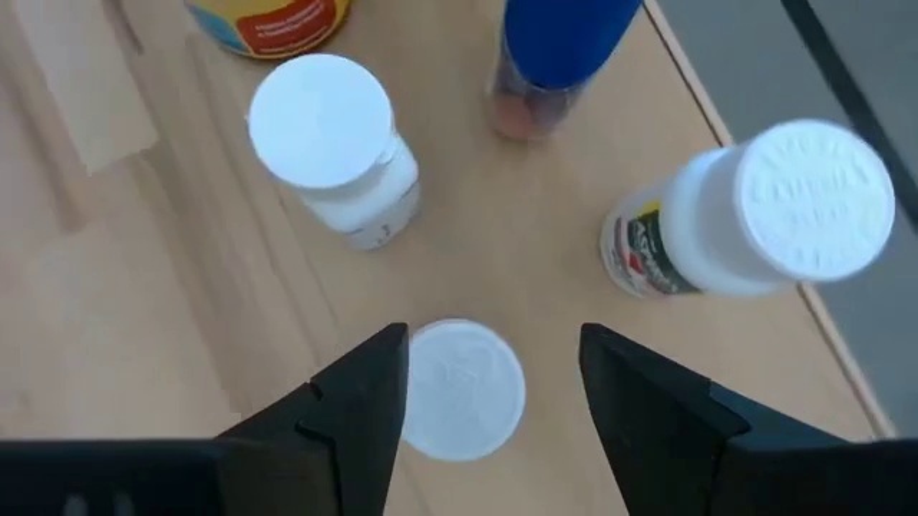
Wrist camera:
The width across the white cap @ (x=320, y=112) works out to 0.04m.
